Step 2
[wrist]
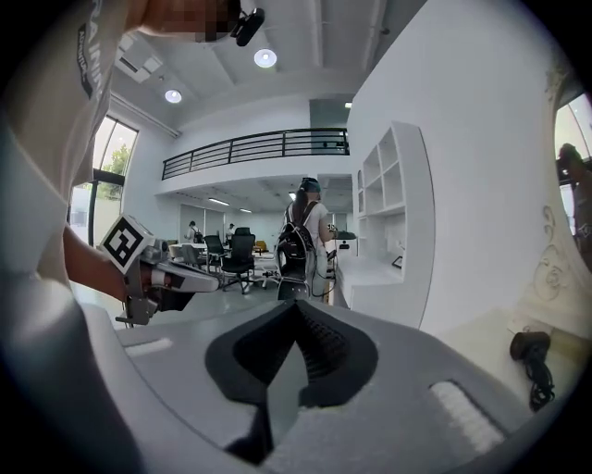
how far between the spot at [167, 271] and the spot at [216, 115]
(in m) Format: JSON {"result_m": 5.05}
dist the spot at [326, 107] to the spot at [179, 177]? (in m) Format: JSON {"result_m": 4.73}
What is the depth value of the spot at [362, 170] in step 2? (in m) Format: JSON {"result_m": 1.44}
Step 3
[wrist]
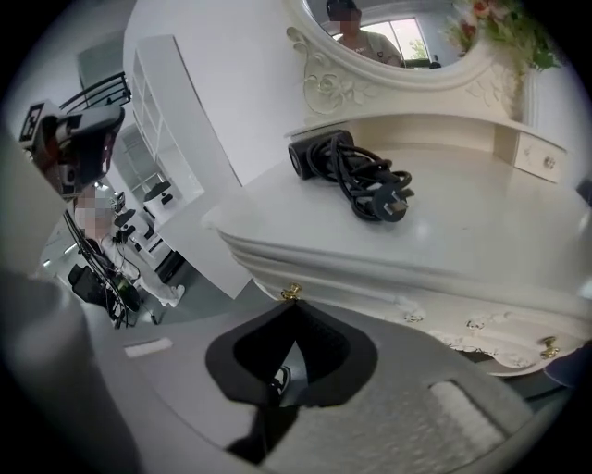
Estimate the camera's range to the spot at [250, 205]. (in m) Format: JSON {"result_m": 0.26}
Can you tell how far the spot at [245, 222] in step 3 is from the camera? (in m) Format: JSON {"result_m": 0.21}
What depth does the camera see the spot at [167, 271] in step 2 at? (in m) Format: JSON {"result_m": 0.16}
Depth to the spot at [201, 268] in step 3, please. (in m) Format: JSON {"result_m": 0.76}
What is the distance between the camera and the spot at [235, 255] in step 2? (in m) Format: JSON {"result_m": 2.43}
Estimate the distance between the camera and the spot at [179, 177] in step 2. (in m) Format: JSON {"result_m": 3.22}
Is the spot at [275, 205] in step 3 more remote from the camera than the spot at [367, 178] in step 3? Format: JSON {"result": true}
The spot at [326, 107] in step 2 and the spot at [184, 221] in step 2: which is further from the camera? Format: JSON {"result": "spot at [184, 221] in step 2"}
